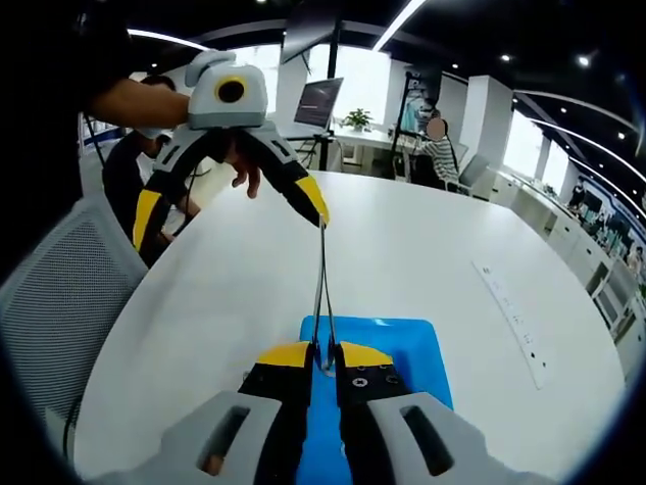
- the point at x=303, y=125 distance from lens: 88cm.
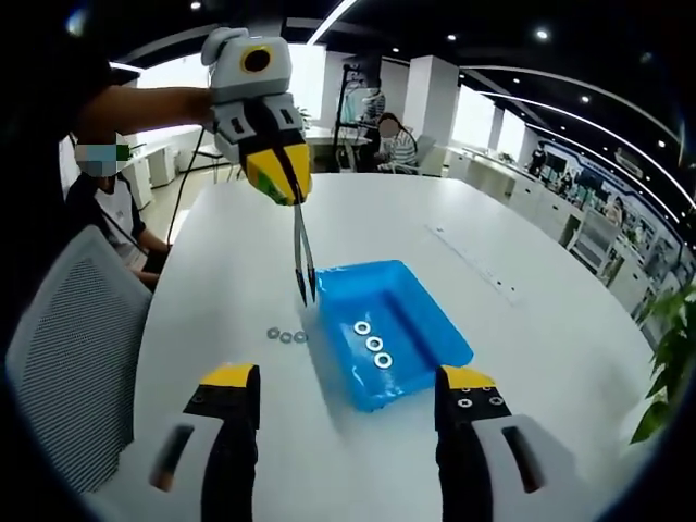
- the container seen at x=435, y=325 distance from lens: 24cm.
